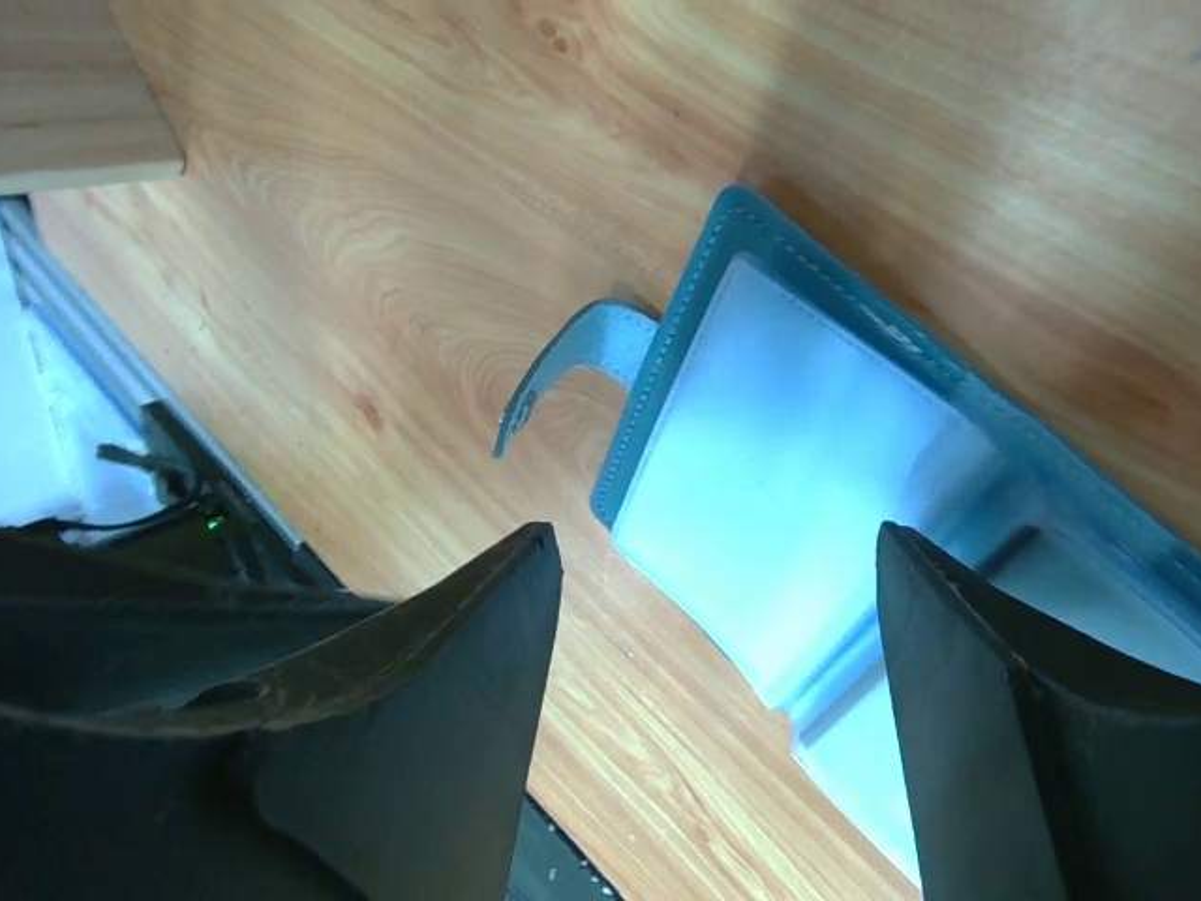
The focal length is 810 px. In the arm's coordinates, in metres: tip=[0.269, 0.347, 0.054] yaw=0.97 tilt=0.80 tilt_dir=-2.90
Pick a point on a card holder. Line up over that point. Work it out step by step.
Card holder: at (815, 427)
Where the gripper would land: (753, 501)
Gap right in the picture: about 0.014 m
Gap up in the picture: about 0.020 m
Picture right, in the arm's axes = (cos(yaw), sin(yaw)) = (cos(0.97), sin(0.97)) = (0.565, 0.825)
Picture up, in the arm's axes = (-sin(yaw), cos(yaw)) = (-0.825, 0.565)
Move = gap right * picture right + gap up * picture up = 0.014 * (0.565, 0.825) + 0.020 * (-0.825, 0.565) = (-0.009, 0.023) m
New position = tip + move = (0.269, 0.347) + (-0.009, 0.023) = (0.260, 0.370) m
Length of the move = sqrt((-0.009)^2 + 0.023^2) = 0.025 m
Lined up before the move (within 0.02 m)? 0.025 >= 0.02, so no
